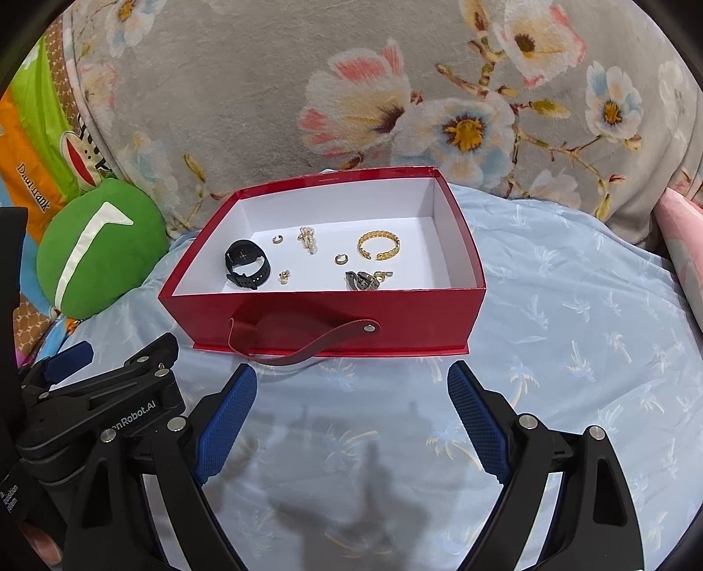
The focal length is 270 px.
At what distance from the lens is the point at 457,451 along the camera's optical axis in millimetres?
183

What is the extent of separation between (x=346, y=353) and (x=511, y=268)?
0.837ft

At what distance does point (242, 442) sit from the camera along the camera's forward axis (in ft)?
0.672

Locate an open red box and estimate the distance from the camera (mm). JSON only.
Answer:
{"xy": [325, 309], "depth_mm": 224}

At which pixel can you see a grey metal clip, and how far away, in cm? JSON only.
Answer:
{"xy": [362, 280], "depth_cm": 32.4}

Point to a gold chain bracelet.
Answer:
[378, 245]

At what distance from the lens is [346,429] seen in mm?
211

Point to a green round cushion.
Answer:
[99, 247]

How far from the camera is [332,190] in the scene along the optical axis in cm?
39.4

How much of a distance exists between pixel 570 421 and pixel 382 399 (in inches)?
7.36

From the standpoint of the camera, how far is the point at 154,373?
0.090 m

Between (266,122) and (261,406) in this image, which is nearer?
(261,406)

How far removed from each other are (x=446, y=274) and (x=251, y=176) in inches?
14.55

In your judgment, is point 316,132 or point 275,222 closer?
point 316,132

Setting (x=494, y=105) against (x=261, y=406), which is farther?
(x=494, y=105)

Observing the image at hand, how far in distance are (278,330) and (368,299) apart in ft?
0.325

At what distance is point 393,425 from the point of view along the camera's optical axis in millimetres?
210

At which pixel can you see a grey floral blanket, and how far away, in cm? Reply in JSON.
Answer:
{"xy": [351, 88], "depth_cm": 30.7}

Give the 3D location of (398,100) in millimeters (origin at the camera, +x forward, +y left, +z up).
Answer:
(318, -66, 283)

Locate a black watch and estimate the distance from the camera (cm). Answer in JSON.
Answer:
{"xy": [246, 262], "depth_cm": 39.4}

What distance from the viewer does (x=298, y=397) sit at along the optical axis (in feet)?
0.787

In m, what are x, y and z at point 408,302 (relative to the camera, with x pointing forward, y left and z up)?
(0.208, -0.043, -0.005)

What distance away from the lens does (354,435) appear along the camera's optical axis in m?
0.206
